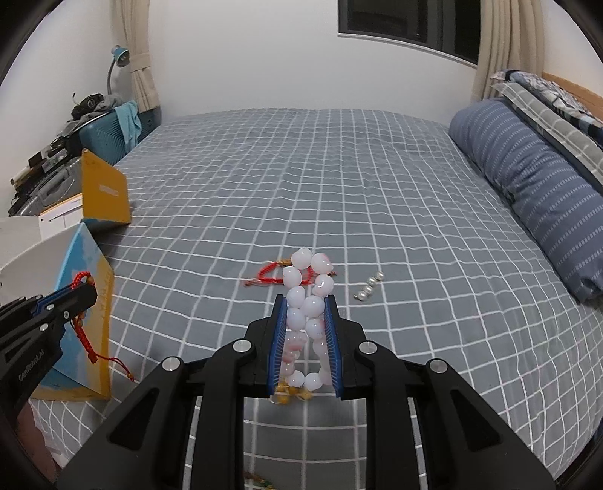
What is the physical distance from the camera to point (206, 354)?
0.22 metres

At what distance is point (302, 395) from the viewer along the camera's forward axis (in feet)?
0.64

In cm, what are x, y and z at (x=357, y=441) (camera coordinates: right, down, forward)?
(4.7, 18.5, 15.7)

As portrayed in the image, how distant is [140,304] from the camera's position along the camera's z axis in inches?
10.23

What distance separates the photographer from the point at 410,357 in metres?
0.22

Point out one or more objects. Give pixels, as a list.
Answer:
- pink bead bracelet (306, 313)

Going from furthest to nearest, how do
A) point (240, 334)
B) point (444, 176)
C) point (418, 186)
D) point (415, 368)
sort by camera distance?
1. point (444, 176)
2. point (418, 186)
3. point (240, 334)
4. point (415, 368)

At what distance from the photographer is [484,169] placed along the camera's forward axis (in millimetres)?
595

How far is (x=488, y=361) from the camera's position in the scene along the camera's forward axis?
0.20 meters

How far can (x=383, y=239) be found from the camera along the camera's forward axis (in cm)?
37.7

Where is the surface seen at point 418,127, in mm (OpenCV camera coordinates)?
(469, -503, 813)

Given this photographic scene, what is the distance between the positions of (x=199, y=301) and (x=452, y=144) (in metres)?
1.00

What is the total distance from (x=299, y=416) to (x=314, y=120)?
3.074 feet

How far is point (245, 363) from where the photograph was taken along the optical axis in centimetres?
6.9

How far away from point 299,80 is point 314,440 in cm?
115.8

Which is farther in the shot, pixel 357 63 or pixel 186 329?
pixel 357 63

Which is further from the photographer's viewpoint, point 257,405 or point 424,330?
point 424,330

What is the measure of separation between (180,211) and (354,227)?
35.9cm
